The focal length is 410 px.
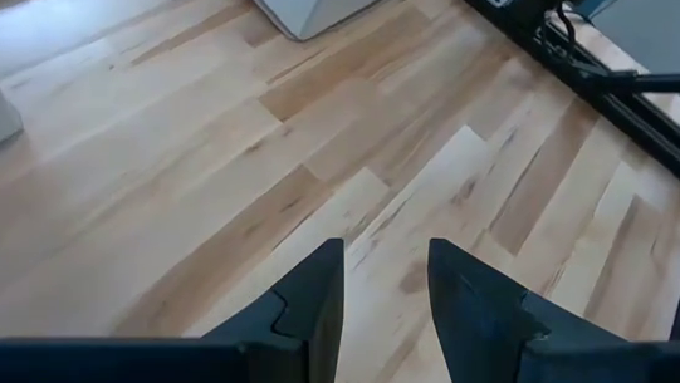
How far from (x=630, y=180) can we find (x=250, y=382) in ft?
2.065

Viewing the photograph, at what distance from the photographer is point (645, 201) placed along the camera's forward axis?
513 mm

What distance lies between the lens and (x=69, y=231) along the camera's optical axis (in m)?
0.316

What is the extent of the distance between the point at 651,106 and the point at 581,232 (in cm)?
27.8

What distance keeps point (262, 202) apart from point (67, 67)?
8.57 inches

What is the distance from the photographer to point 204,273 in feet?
1.078

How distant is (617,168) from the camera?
1.732ft

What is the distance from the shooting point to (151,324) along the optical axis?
11.92 inches

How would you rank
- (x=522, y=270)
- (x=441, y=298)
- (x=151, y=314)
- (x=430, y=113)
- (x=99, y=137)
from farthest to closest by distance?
(x=430, y=113), (x=522, y=270), (x=99, y=137), (x=151, y=314), (x=441, y=298)

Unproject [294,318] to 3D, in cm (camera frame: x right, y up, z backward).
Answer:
(-0.7, -2.0, -6.4)

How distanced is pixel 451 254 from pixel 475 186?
0.375 metres

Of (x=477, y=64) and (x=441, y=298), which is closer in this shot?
(x=441, y=298)

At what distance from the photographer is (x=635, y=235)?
480 mm

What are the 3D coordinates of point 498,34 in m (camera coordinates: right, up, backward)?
(0.234, 0.232, -0.587)

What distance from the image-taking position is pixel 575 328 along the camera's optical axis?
0.060m

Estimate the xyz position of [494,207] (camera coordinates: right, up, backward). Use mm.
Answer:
(169, -18, -439)

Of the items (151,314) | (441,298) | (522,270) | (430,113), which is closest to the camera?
(441,298)

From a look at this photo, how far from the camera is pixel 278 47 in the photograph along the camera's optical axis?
1.497 feet

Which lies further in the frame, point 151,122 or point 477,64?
point 477,64

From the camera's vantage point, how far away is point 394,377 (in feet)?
1.084

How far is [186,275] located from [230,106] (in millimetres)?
172

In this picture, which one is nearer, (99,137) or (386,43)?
(99,137)

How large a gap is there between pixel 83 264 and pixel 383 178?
0.269 m
